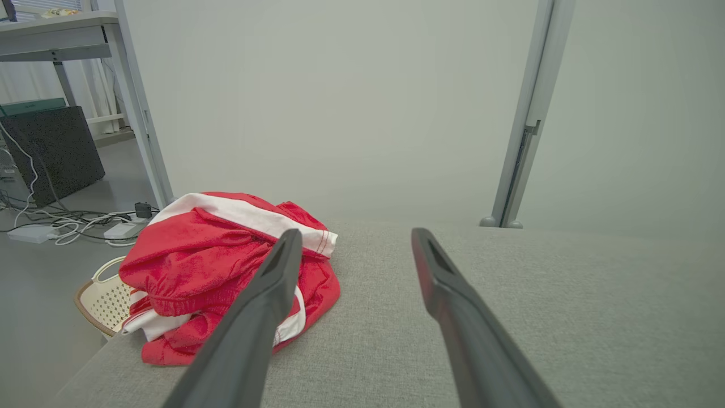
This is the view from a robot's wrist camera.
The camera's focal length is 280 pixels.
Prompt: please estimate depth for the dark box near 51,152
Roughly is fine.
Response: 134 cm

Prompt: Which has more distance from the camera: the spot at pixel 509,294 or the spot at pixel 157,124?
Response: the spot at pixel 157,124

Prompt: Can you tell how far the spot at pixel 444,205 is from the camera? Roughly is fine.
Response: 78 cm

Prompt: How much farther into the scene does the spot at pixel 574,302 lie than the spot at pixel 442,280? Roughly is fine.
Response: 21 cm

